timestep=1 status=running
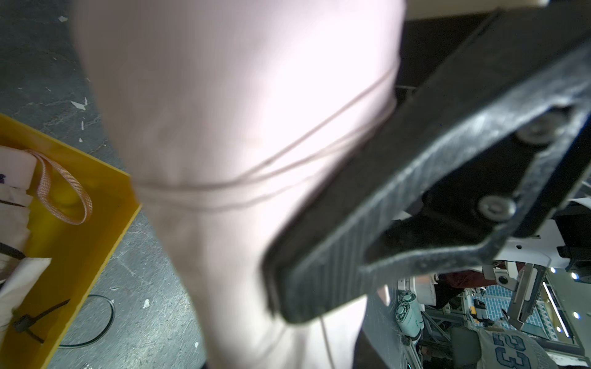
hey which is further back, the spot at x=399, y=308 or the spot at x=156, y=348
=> the spot at x=399, y=308
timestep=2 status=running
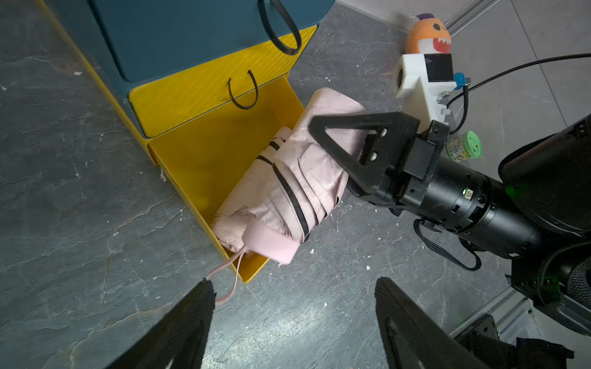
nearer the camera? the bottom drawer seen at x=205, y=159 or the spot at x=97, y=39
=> the spot at x=97, y=39
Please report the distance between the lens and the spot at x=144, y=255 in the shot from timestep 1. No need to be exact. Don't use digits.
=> two hundred four millimetres
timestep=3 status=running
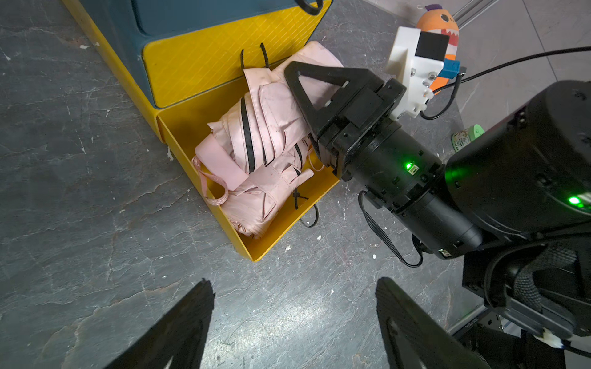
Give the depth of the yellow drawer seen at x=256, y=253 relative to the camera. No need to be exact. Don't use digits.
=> two hundred four millimetres
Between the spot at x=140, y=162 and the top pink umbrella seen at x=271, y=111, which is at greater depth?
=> the spot at x=140, y=162
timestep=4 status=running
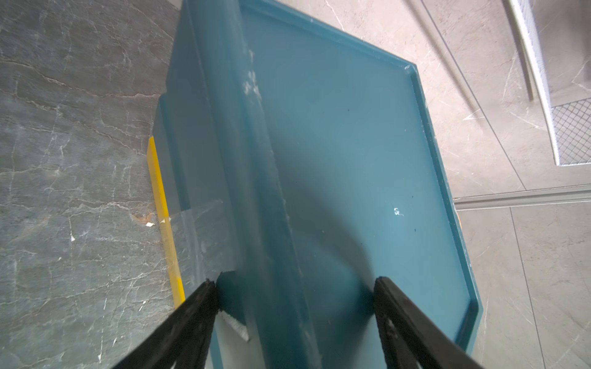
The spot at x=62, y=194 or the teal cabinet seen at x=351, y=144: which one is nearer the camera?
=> the teal cabinet seen at x=351, y=144
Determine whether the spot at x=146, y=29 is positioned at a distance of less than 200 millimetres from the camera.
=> no
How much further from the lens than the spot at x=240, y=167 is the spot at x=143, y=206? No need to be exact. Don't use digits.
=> one hundred sixty-five millimetres
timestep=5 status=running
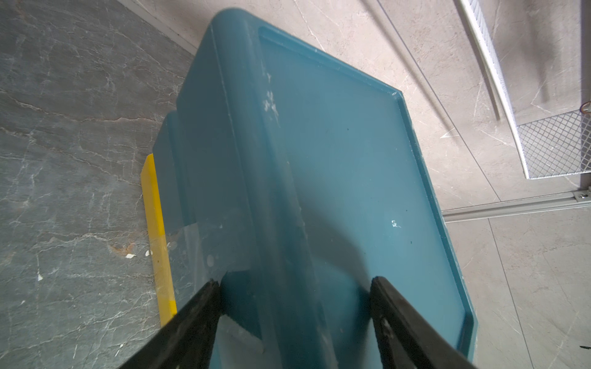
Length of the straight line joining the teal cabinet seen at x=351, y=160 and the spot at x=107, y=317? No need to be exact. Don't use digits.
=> two hundred fifty-two millimetres
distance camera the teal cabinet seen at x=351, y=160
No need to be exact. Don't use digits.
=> one hundred sixteen millimetres
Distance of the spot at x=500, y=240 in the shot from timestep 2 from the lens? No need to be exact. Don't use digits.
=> one hundred sixty-three millimetres
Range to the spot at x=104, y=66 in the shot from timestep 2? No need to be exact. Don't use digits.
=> one hundred eleven millimetres
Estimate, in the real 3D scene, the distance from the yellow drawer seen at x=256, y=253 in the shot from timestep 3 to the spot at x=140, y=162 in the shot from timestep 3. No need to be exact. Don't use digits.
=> one hundred fifty-eight millimetres
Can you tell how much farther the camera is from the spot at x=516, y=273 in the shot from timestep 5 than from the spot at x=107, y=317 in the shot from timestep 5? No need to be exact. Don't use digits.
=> four hundred twenty-eight millimetres
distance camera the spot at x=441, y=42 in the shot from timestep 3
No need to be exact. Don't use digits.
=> one hundred eighty millimetres
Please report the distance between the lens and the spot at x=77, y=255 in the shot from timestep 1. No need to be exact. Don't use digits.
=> one hundred sixty-two millimetres
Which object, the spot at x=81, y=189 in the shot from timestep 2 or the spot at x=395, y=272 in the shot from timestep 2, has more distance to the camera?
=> the spot at x=395, y=272 in the shot from timestep 2
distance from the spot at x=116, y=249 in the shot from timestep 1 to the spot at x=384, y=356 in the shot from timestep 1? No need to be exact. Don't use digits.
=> seven hundred one millimetres
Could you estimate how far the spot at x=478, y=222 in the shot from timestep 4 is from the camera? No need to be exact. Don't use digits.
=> seven hundred eighteen millimetres
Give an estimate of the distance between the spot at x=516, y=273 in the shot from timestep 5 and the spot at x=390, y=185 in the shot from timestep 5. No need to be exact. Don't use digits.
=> eight hundred ten millimetres
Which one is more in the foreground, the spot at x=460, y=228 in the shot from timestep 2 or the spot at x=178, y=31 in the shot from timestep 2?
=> the spot at x=178, y=31 in the shot from timestep 2
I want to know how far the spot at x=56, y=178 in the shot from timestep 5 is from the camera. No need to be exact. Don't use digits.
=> one hundred ninety millimetres
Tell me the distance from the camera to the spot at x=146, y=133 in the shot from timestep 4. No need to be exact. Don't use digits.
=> two hundred forty-one millimetres
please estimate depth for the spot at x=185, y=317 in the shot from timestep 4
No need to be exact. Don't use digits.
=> seventy-one millimetres
